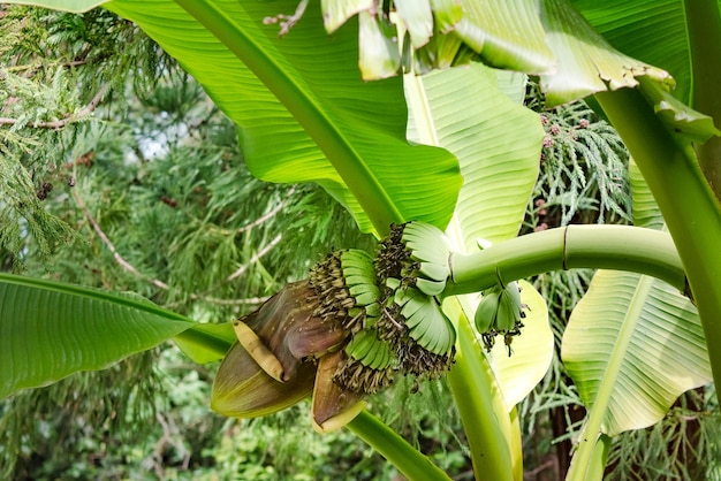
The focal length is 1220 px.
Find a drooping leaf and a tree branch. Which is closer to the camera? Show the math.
Drooping leaf: at (487, 180), depth ≈ 201.6 cm
Tree branch: at (162, 283), depth ≈ 334.9 cm
Comparison: 201.6 < 334.9
Answer: drooping leaf
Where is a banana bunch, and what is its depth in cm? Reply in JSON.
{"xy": [346, 289], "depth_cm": 165.7}
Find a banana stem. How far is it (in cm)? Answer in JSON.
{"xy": [569, 256], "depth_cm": 157.1}
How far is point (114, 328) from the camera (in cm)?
174.8
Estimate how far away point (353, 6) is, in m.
1.243
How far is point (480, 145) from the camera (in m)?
2.022
